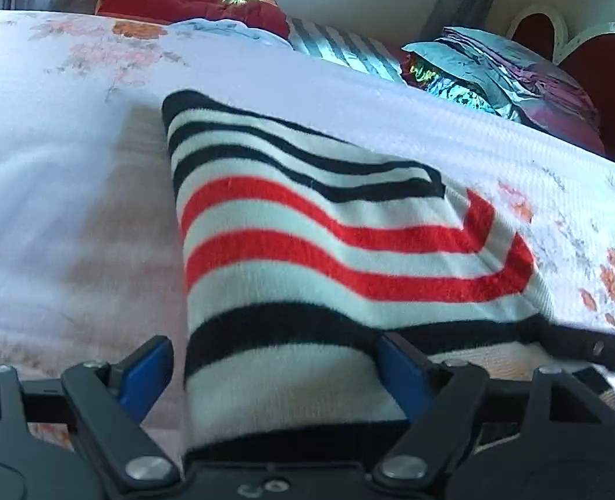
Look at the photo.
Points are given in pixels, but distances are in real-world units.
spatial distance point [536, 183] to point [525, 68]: 88.6 centimetres.
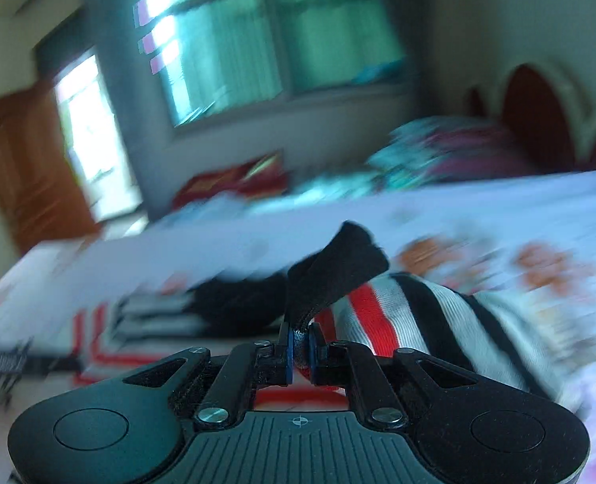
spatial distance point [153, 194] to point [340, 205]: 180.5 centimetres.
